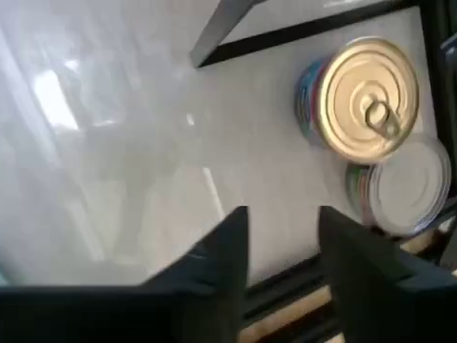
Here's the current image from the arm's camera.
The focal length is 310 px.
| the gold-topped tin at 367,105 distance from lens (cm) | 22 |
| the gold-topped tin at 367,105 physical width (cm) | 8 |
